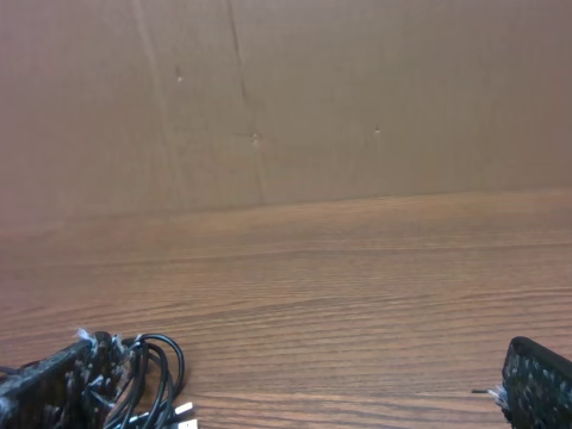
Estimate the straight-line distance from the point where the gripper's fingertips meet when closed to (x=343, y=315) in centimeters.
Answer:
29.7

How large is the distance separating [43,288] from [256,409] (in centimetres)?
37.4

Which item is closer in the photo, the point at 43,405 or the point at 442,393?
the point at 43,405

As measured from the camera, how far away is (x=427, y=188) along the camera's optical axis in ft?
1.943

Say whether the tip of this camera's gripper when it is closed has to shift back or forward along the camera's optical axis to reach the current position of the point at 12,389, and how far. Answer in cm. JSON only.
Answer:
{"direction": "back", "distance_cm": 2.7}

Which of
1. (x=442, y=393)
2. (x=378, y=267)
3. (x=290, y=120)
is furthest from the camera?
(x=290, y=120)

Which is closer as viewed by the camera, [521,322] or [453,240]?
[521,322]

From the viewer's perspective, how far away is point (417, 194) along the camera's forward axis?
1.968 ft

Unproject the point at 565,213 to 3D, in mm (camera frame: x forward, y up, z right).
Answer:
(482, 1, 372)

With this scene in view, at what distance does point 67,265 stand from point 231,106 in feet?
1.086

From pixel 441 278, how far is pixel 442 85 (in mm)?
284

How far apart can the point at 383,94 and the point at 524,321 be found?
0.355 m

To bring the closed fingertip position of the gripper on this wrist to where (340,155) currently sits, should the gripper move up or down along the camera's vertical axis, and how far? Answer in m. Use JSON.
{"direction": "up", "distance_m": 0.126}

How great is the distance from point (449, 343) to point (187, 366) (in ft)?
0.765

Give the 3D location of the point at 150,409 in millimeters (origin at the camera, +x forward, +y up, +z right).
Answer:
(318, -156, -107)

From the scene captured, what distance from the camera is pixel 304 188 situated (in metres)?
0.631

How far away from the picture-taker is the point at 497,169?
561 millimetres

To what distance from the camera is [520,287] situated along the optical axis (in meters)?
0.369

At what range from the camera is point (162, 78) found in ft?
1.973

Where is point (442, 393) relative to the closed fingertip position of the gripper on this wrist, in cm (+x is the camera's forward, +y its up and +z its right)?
(18.7, -10.1, 11.0)

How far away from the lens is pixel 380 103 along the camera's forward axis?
553 mm

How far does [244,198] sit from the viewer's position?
2.162 ft

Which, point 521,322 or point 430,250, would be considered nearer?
point 521,322

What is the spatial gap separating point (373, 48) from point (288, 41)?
0.119 metres

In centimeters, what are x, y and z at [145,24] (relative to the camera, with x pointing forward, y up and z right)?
(57.2, 27.5, -20.1)

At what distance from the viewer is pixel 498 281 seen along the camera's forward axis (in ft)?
1.256

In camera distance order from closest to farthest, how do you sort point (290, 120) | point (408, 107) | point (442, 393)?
point (442, 393) < point (408, 107) < point (290, 120)
